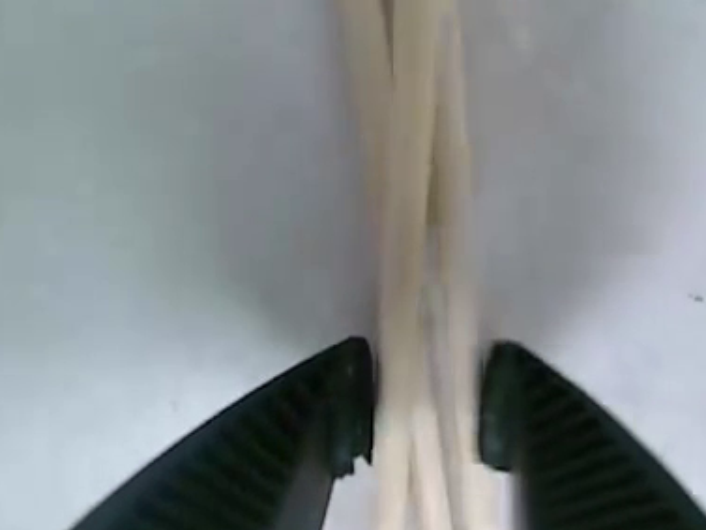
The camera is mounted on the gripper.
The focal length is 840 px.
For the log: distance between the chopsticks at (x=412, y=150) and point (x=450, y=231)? roughly 1.4 cm
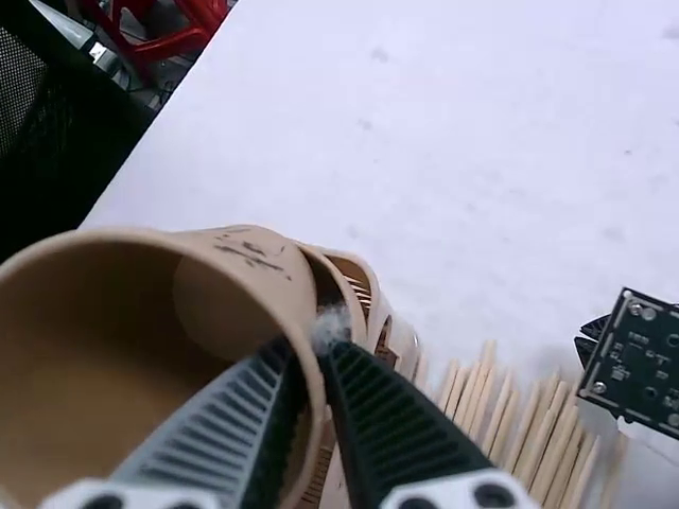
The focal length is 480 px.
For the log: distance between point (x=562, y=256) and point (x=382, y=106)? roughly 17.5 cm
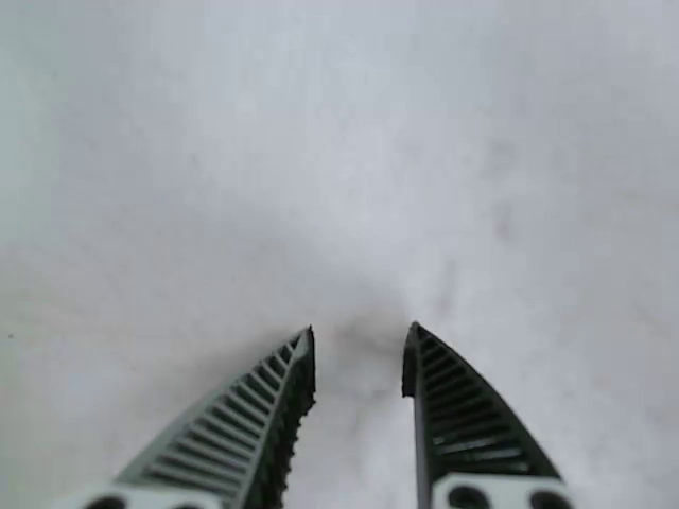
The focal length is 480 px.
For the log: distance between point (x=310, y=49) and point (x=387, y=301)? roughly 7.1 cm
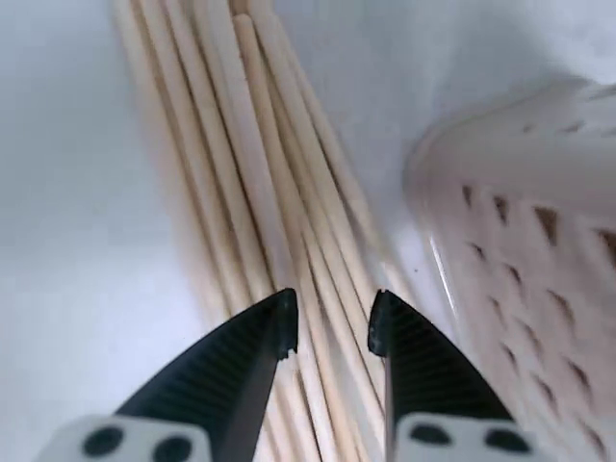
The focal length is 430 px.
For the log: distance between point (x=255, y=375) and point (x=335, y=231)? roughly 5.7 cm
